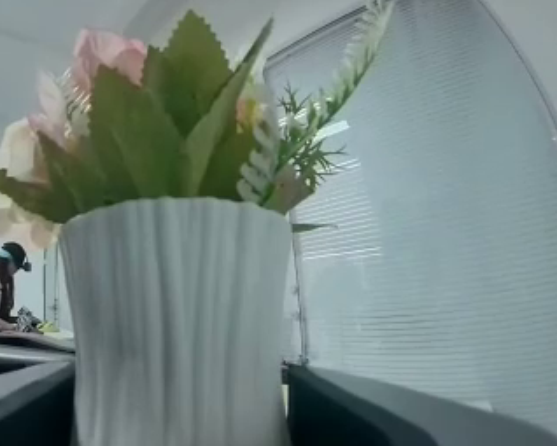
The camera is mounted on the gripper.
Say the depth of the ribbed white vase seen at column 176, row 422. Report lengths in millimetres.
Estimated at 50 mm.

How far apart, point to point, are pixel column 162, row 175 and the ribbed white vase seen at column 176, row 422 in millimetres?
65 mm

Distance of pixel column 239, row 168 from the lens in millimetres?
Roughly 79 mm from the viewpoint.

